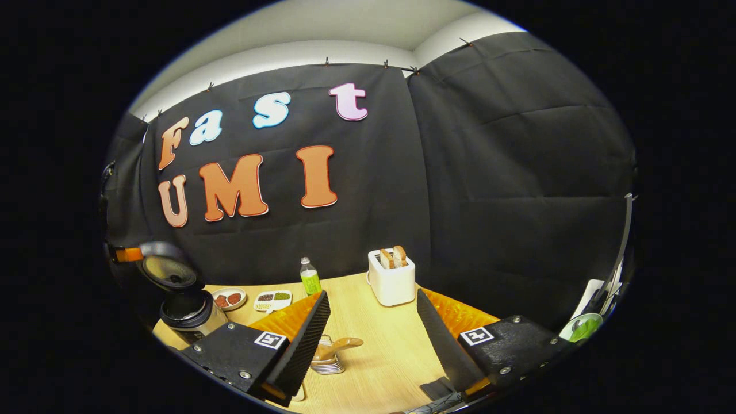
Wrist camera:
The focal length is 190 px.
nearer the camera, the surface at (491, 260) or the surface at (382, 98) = The surface at (491, 260)
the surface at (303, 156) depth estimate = 785 mm
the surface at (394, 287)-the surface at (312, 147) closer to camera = The surface at (394, 287)
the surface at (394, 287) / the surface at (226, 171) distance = 914 mm
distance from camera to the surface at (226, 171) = 668 mm
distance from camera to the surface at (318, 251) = 846 mm
